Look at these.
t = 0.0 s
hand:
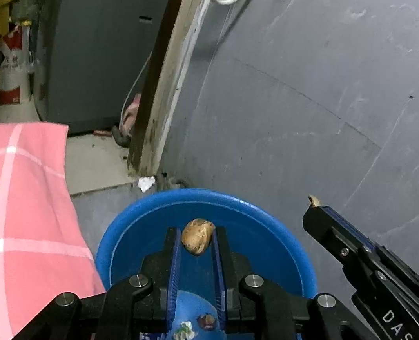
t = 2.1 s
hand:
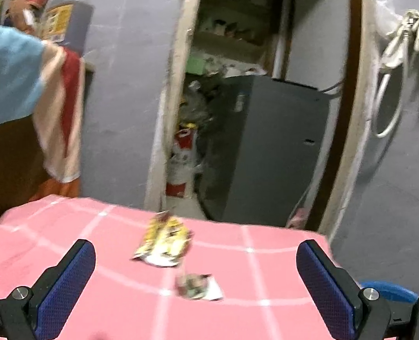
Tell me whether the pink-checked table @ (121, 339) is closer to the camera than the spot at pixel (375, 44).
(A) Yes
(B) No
(A)
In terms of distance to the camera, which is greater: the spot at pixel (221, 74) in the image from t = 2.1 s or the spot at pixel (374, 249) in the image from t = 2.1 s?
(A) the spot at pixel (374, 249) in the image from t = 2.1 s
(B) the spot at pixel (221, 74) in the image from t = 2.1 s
(B)
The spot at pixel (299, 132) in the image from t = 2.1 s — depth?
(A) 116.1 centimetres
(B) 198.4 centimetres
(A)
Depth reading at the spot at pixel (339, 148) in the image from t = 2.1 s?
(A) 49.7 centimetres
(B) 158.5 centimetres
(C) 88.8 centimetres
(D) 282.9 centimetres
(C)
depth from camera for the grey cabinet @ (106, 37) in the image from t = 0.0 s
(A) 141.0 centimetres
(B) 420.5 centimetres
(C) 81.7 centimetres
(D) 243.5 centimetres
(C)
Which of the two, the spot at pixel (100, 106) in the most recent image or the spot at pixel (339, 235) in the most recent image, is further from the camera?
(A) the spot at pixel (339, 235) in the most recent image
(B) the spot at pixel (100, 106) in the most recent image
(A)
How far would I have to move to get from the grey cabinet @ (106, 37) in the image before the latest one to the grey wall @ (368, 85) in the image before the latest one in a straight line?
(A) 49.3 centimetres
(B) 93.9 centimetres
(B)
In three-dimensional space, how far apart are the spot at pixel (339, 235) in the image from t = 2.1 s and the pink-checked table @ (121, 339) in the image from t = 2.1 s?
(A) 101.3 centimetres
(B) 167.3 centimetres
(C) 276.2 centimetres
(A)
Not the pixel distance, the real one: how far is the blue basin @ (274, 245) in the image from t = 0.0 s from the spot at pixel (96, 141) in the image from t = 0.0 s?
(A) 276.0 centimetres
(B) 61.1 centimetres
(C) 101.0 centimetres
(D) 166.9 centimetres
(C)
